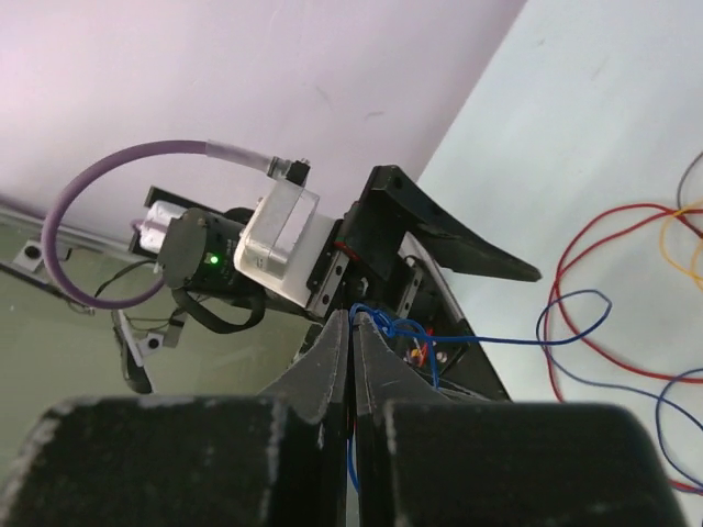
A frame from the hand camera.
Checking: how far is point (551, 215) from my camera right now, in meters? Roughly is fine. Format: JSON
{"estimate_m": 0.47}
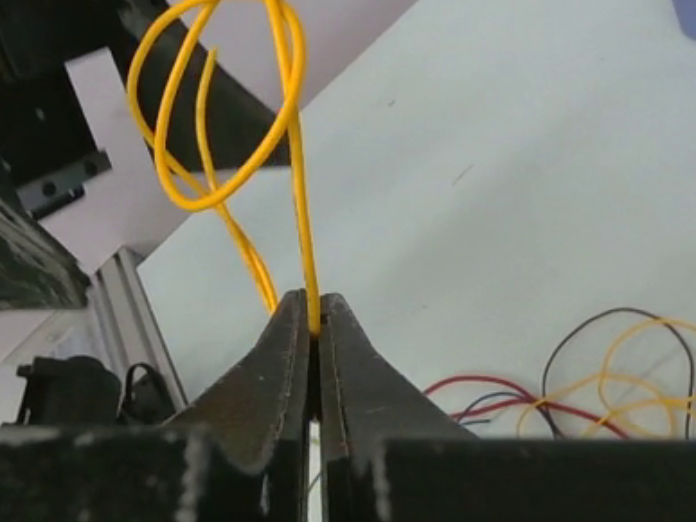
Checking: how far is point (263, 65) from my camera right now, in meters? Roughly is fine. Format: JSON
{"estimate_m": 0.77}
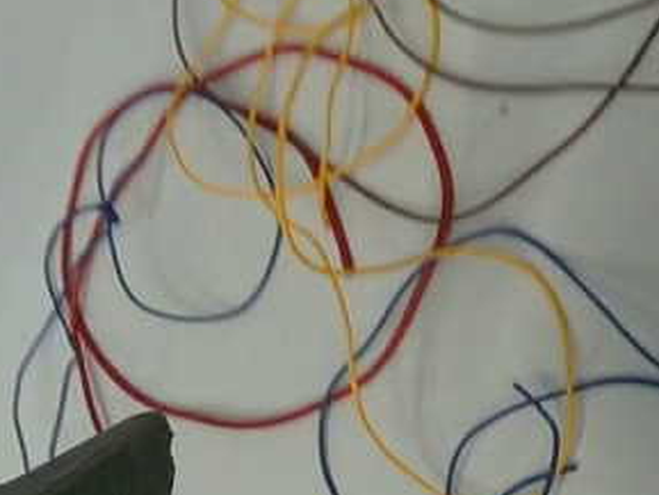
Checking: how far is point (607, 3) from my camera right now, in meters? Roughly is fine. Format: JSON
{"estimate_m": 0.26}
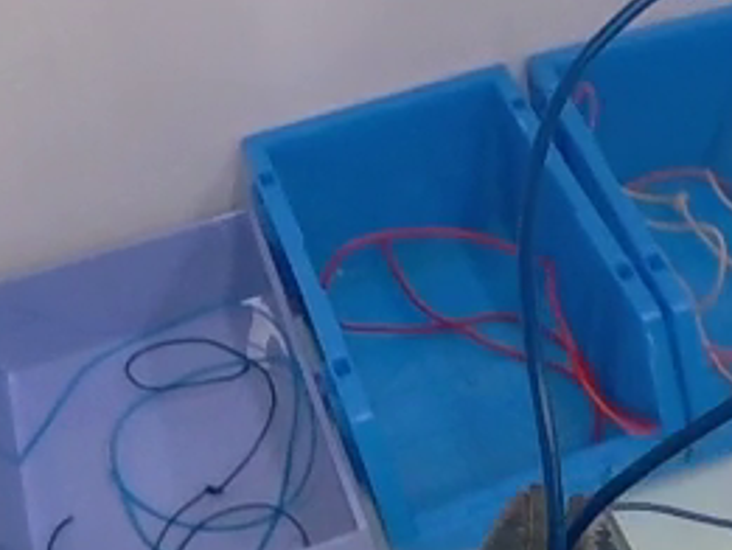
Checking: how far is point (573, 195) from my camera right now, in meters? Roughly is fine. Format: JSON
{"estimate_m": 0.55}
